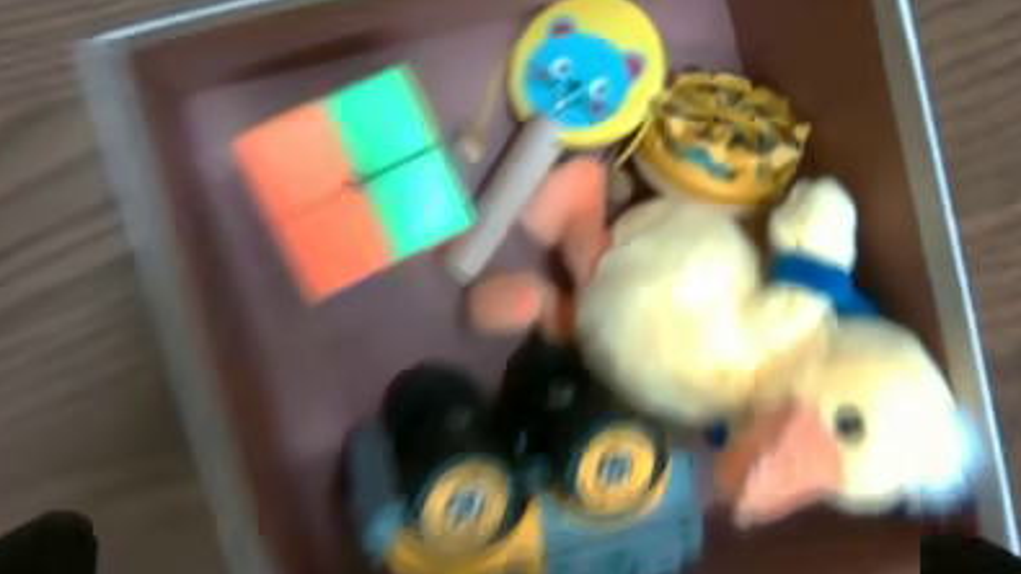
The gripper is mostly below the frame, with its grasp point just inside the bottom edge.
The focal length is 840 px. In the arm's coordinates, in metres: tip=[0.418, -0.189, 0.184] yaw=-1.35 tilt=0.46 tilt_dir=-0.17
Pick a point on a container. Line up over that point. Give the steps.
Container: pixel (166, 319)
Spot straight below the gripper: (400, 337)
Gap right in the picture: about -0.058 m
Gap up in the picture: about 0.016 m
Picture right, in the arm's axes = (cos(yaw), sin(yaw)) = (cos(-1.35), sin(-1.35)) = (0.219, -0.976)
Picture up, in the arm's axes = (-sin(yaw), cos(yaw)) = (0.976, 0.219)
Move = gap right * picture right + gap up * picture up = -0.058 * (0.219, -0.976) + 0.016 * (0.976, 0.219) = (0.003, 0.060) m
Goal = tip + move = (0.418, -0.189) + (0.003, 0.060) = (0.421, -0.129) m
Distance to move = sqrt(0.003^2 + 0.060^2) = 0.060 m
Lined up to begin with (within 0.02 m)? 0.060 >= 0.02, so no
